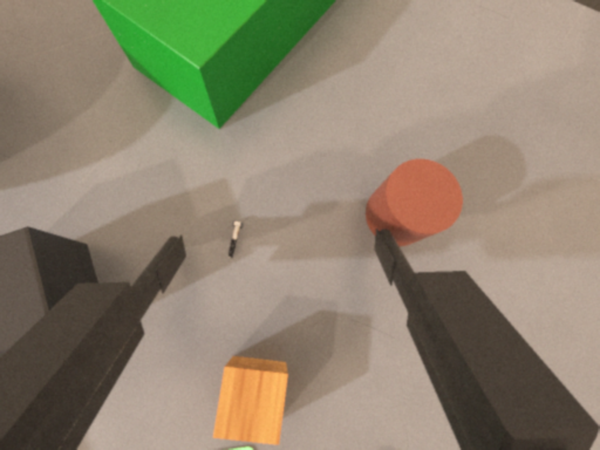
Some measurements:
Of the bolt at column 234, row 237 and the cube at column 36, row 278, the camera is farther from the bolt.
Weighing the spot at pixel column 458, row 231 against the cap at column 415, row 202 for camera distance, the nearer is the cap at column 415, row 202.
The spot at pixel column 489, row 89 lies at roughly one hundred eighty millimetres from the camera.
Seen from the camera, the spot at pixel column 443, row 133 lies at a depth of one hundred seventy-two millimetres.
The distance from the bolt at column 234, row 237 to the cap at column 415, row 202 is seventy-nine millimetres.
The spot at pixel column 538, row 257 has a depth from the camera of one hundred sixty millimetres.
